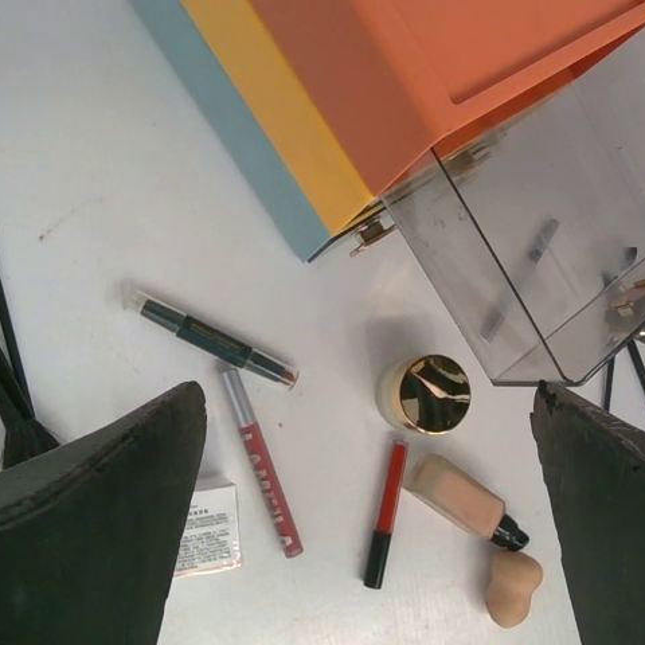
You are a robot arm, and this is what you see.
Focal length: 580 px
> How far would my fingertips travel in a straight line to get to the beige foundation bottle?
Around 282 millimetres, I'd say.
